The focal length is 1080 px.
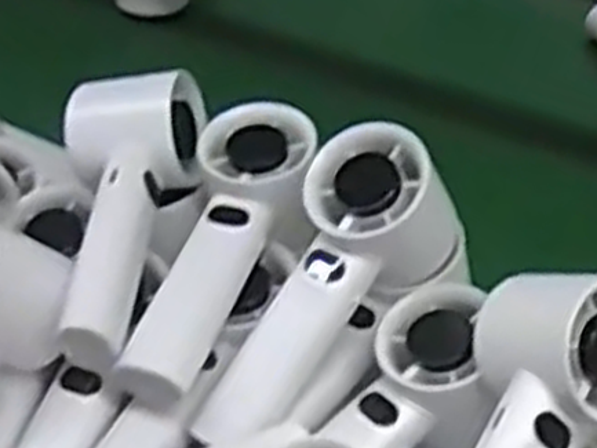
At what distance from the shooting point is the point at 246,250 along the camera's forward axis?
0.50 meters

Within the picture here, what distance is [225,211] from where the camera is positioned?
1.669 feet

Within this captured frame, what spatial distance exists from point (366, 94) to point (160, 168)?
1.123 feet

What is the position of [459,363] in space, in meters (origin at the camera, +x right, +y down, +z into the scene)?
(0.069, 0.060, 0.463)

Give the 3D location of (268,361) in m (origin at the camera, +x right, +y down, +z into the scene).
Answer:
(-0.013, 0.059, 0.467)

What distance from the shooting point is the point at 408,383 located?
0.47 m

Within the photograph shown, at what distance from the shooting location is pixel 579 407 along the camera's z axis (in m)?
0.41

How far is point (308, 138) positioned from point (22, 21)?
71.9 cm

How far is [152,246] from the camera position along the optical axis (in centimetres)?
51.6

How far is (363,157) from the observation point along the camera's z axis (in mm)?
480

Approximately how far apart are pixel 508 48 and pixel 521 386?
0.42 metres

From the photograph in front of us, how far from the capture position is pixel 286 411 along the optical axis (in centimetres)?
46.7

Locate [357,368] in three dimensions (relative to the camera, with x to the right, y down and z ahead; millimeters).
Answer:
(27, 66, 497)

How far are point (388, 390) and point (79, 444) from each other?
5.33 inches

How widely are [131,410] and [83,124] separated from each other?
142mm

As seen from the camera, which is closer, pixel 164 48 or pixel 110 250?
pixel 110 250

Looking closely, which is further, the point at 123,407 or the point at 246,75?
the point at 246,75

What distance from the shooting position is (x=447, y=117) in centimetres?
81.6

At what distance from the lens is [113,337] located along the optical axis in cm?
45.9

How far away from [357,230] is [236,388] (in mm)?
86

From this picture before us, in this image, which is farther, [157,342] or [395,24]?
[395,24]
